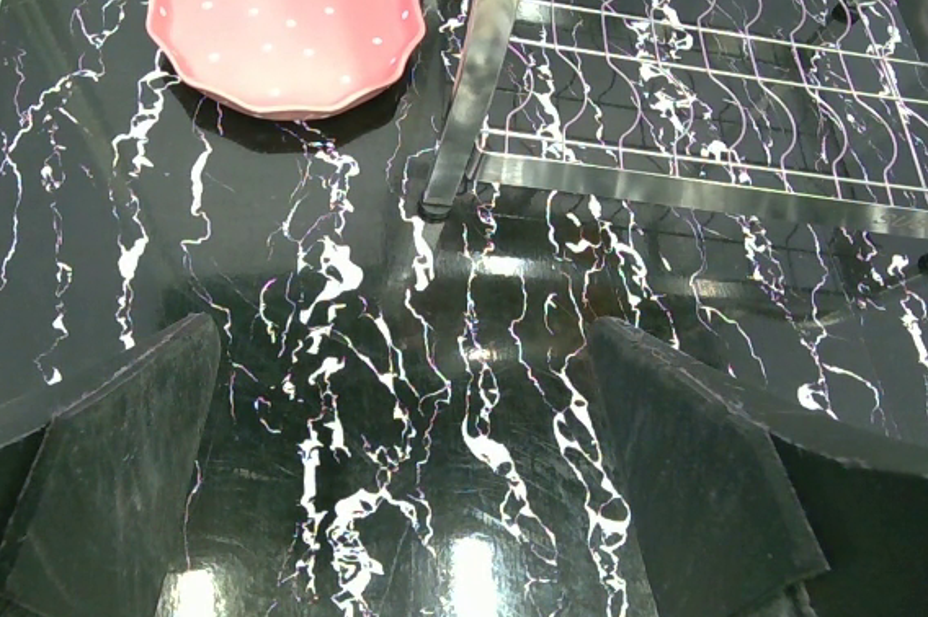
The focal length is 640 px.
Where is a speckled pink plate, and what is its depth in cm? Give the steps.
Pixel: (281, 15)
Opposite edges: (149, 13), (422, 22)
Apparent size = √((422 - 149)² + (22 - 13)²) = 273 px
Actual size ≈ 19.3 cm
Depth = focal length · actual size / apparent size = 640 · 19.3 / 273 = 45.2 cm
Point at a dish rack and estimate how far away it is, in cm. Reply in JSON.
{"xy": [726, 53], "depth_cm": 53.4}
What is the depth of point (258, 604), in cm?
31.5
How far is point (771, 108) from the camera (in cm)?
51.2
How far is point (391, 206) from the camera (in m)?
0.425
